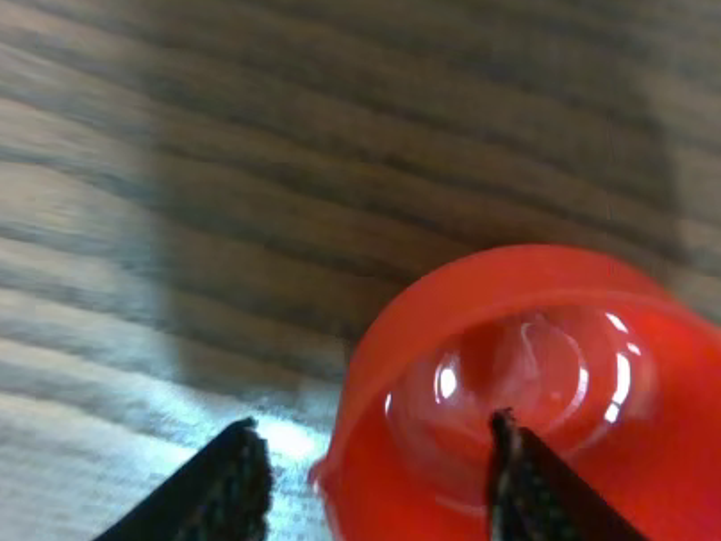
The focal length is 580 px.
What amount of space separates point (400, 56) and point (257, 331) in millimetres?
55

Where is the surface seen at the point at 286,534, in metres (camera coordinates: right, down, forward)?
(-0.015, 0.054, 0.121)

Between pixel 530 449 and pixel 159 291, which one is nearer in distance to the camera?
pixel 530 449

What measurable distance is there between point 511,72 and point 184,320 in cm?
7.3

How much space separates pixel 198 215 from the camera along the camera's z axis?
103 millimetres

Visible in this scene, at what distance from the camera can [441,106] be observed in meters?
0.098

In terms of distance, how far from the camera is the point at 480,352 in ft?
0.335

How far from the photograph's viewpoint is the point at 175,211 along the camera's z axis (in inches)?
4.04

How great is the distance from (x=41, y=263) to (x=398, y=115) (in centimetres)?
6.8

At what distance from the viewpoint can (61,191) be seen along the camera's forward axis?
0.102 metres

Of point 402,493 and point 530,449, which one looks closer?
point 530,449

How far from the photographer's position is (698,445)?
9.7 cm

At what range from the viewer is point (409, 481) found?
108 millimetres

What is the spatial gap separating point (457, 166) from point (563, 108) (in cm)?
2.1

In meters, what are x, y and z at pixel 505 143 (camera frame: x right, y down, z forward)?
(0.026, -0.022, 0.100)

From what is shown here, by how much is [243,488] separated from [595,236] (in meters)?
0.074

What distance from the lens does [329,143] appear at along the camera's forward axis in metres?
0.100

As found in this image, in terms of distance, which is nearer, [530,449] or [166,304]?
[530,449]

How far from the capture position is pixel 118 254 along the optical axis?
0.343 ft

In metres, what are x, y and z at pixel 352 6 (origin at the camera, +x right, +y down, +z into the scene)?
(-0.001, -0.043, 0.094)

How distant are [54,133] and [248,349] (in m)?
0.050
